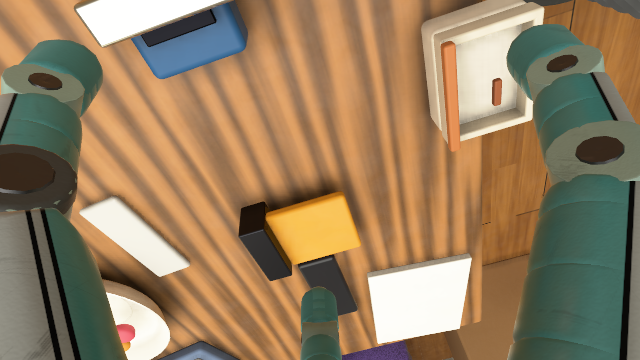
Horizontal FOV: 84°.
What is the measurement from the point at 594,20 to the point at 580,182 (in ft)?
5.13

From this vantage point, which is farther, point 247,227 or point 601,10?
point 601,10

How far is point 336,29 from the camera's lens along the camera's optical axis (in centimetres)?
39.1

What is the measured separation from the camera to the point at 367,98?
1.474ft

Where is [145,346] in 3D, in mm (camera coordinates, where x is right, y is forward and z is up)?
(-350, 712, -334)

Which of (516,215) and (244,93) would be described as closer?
(244,93)

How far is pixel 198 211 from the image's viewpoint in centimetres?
54.1

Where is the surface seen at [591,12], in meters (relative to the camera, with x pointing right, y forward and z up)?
(0.919, 1.200, 0.567)

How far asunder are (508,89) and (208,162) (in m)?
0.39

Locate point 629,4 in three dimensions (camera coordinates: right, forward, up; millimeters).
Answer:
(556, 637, 315)

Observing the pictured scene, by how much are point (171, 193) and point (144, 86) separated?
0.542ft

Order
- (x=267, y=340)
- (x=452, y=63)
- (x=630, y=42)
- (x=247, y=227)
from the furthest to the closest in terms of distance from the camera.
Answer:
1. (x=630, y=42)
2. (x=267, y=340)
3. (x=247, y=227)
4. (x=452, y=63)

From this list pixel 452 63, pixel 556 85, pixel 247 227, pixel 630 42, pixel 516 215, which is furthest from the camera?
pixel 516 215

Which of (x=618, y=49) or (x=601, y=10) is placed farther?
(x=618, y=49)

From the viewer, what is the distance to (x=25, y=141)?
0.07 metres

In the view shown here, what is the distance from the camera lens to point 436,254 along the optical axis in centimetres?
67.4

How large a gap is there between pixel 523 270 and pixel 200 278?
76.51 inches

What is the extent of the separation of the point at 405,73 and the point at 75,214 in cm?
50.4

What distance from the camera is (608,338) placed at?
47mm

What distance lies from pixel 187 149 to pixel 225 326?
0.46m

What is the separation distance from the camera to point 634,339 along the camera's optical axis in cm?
4.6

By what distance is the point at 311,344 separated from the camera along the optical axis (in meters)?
0.15

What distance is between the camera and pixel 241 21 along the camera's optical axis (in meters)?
0.36
